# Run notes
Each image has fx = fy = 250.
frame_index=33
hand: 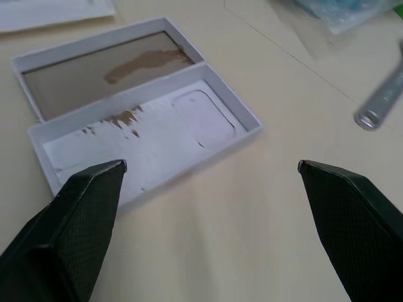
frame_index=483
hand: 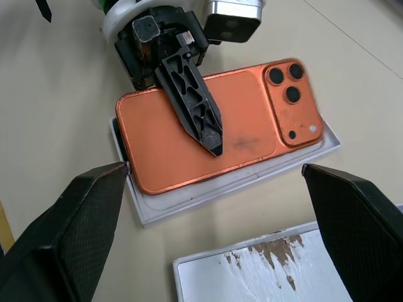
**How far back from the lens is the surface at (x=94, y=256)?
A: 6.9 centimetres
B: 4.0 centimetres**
A

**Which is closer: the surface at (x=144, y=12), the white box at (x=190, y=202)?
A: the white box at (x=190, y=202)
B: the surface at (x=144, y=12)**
B

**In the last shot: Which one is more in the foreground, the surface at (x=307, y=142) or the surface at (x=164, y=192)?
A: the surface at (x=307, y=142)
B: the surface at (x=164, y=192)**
B

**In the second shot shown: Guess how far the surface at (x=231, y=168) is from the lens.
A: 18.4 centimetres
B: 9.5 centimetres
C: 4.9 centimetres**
A

